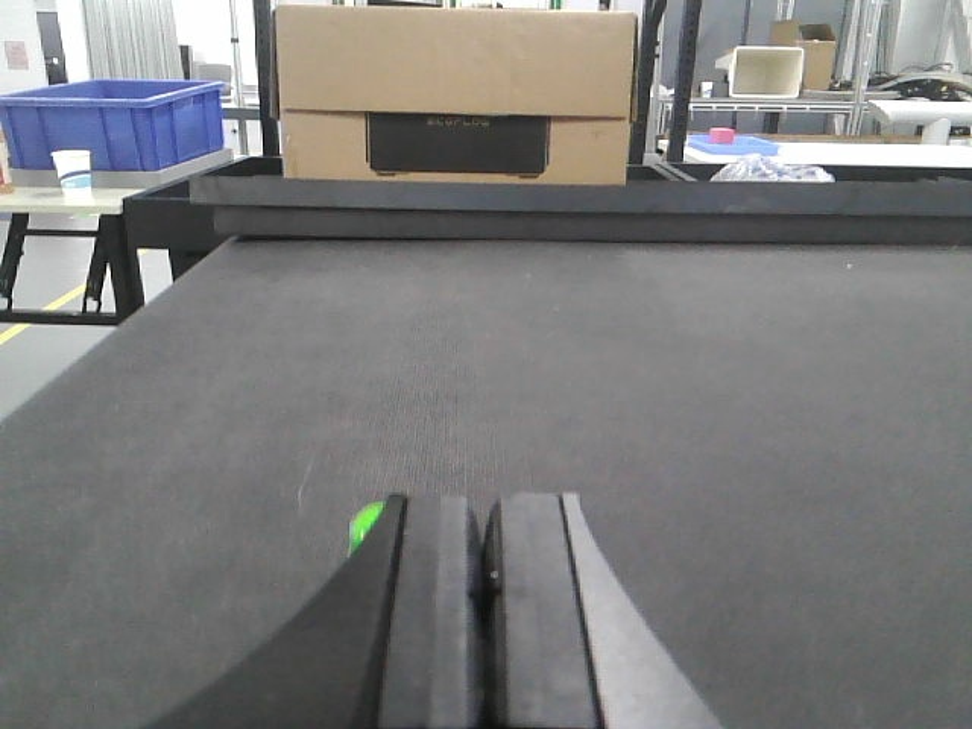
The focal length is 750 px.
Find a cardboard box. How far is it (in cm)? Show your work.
Position in the image: (419, 94)
Edges: (278, 91), (630, 99)
Span in the image = sqrt((630 - 278)^2 + (99 - 91)^2) = 352 px
Actual span ≈ 44.8 cm
Distance from the camera = focal length * actual span / span in the image = 750 * 44.8 / 352 = 95.5 cm
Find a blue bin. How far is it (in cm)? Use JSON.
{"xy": [137, 125], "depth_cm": 142.7}
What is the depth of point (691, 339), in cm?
66.7
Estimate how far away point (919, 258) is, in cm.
93.0
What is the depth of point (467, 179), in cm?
97.6
